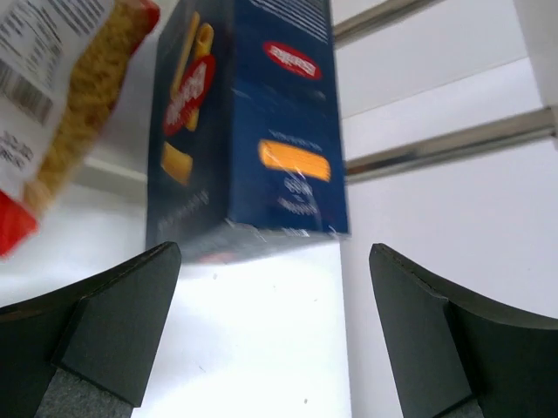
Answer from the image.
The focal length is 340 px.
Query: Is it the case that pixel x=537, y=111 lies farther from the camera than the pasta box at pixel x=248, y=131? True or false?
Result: True
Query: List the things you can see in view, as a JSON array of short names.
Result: ["dark blue pasta box", "clear and red food packet", "white surface", "metal rails", "black gripper fingers"]
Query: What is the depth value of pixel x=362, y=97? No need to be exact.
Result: About 0.70 m
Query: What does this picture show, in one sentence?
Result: Two black gripper fingers are open in front of a dark blue pasta box and a red-ended food packet in a white storage space with metal rails.
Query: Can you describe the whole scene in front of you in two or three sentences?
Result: A dark blue box with pictures of pasta and a red logo is near the top of the view, with a clear packet of yellowish-brown food to its left. The surroundings are white, with metal rails at the upper right. Your two black gripper fingers reach in from the lower corners, with nothing held between them.
